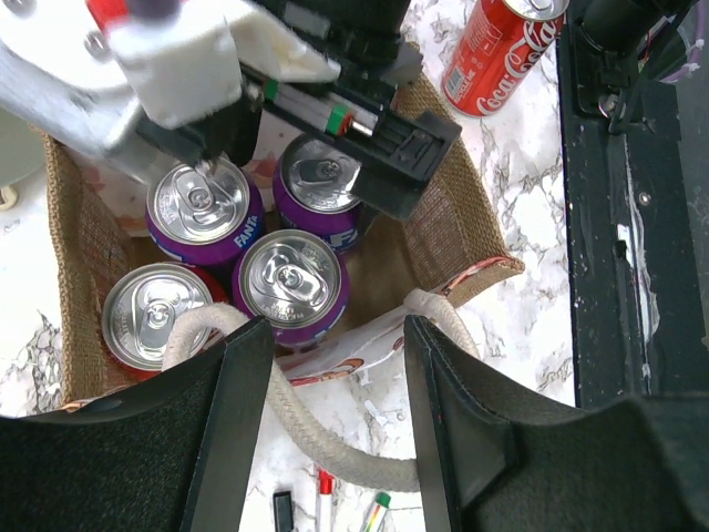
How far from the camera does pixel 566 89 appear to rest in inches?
17.01

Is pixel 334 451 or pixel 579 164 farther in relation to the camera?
pixel 579 164

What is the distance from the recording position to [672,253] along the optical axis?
0.400m

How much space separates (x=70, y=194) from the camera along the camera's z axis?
0.201 metres

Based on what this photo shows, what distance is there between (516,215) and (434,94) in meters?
0.193

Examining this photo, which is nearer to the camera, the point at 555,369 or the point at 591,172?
the point at 555,369

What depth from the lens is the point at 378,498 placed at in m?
0.313

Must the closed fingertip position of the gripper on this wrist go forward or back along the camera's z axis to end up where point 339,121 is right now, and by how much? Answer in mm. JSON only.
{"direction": "back", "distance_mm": 18}

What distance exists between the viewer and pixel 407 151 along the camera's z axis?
0.461ft

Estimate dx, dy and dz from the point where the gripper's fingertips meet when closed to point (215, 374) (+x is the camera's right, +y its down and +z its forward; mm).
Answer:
(-24, 4, -55)

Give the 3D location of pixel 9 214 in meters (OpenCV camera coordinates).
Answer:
(-0.266, -0.044, 0.327)

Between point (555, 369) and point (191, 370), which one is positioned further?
point (555, 369)

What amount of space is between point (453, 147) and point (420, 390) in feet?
0.495

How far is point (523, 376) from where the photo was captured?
13.94 inches

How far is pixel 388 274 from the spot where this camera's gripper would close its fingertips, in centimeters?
21.0

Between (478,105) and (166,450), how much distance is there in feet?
1.273

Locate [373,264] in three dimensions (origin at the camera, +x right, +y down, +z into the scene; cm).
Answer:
(1.2, -0.6, 35.6)

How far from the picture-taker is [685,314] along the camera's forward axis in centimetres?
38.6

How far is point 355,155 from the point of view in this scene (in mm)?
134

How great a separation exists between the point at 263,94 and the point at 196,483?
4.22 inches

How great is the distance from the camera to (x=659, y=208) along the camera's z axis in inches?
16.12

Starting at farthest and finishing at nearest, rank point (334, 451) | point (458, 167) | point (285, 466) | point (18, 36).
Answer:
point (285, 466)
point (458, 167)
point (334, 451)
point (18, 36)

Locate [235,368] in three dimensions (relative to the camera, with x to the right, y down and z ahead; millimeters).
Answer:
(-29, 23, 103)

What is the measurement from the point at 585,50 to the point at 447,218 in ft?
1.097

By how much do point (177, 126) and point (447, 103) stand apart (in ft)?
1.171

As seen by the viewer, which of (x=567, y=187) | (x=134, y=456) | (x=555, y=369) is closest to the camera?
(x=134, y=456)

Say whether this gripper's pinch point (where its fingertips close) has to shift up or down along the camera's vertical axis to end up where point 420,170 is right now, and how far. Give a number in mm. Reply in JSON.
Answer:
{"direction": "up", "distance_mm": 50}
